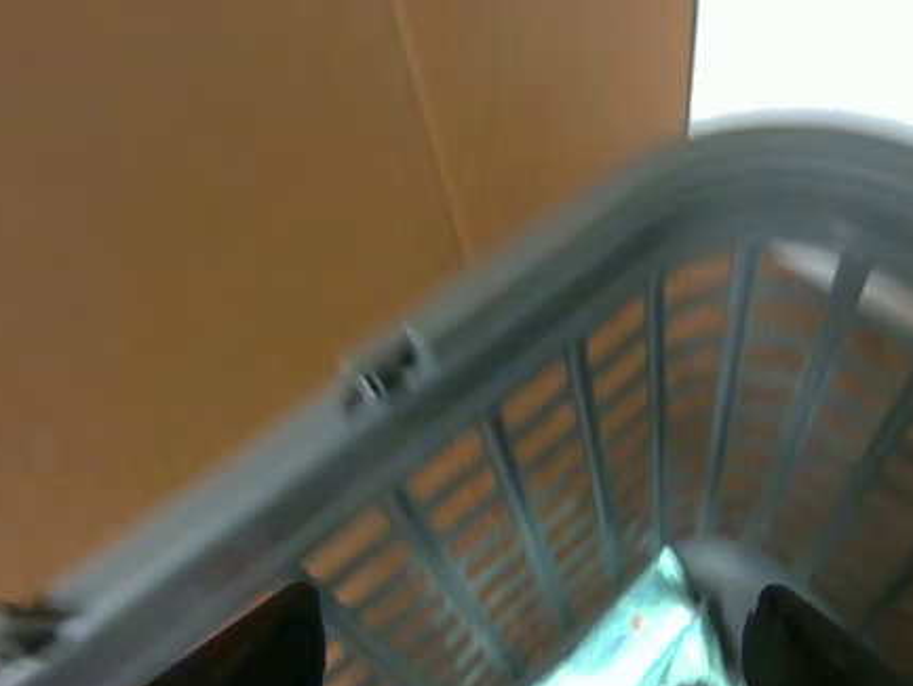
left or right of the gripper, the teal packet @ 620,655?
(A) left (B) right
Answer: B
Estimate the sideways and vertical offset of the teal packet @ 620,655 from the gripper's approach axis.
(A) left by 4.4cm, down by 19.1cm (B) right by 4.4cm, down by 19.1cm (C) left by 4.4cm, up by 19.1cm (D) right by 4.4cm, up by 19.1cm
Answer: B
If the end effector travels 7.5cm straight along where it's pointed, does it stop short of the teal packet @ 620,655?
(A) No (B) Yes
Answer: B
